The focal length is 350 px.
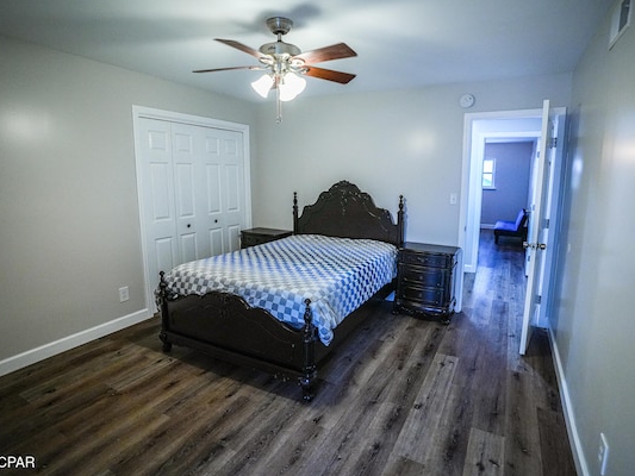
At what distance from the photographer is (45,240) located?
114 inches

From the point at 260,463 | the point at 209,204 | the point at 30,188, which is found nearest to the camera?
the point at 260,463

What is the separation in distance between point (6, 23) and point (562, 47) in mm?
3873

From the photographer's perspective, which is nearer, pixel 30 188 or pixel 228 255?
pixel 30 188

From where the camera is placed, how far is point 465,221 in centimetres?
376

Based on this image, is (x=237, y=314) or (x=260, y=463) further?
(x=237, y=314)

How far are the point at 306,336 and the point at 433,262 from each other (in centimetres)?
184

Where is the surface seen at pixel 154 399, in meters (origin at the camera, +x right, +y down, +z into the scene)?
(-1.09, 1.08, 2.38)

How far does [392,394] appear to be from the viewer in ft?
7.85

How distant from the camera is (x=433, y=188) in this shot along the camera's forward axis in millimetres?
3851

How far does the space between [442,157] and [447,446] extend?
111 inches

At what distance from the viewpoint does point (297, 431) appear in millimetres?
2066

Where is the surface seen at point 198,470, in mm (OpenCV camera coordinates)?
(-600, 1179, 1802)

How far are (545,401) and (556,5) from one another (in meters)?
2.46

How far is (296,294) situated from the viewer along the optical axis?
2.35 m

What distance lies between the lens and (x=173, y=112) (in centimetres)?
371

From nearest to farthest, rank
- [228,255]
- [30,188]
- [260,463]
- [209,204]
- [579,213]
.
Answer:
1. [260,463]
2. [579,213]
3. [30,188]
4. [228,255]
5. [209,204]

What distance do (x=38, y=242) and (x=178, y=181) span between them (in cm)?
141

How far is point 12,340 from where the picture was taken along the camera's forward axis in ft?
9.08

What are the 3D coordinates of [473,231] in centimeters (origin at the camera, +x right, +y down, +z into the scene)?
(249, -11, 540)

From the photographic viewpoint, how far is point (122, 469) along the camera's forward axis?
1.82 meters

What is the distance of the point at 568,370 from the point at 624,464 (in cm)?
116
